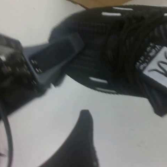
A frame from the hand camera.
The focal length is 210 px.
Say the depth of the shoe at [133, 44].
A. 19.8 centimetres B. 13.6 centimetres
A
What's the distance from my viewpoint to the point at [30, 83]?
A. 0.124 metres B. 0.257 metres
B
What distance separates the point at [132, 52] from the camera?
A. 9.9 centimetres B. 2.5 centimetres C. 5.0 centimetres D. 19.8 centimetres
D
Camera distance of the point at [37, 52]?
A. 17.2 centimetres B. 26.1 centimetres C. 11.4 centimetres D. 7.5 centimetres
B
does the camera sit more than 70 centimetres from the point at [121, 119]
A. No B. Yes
A
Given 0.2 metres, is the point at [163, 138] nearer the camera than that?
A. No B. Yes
A
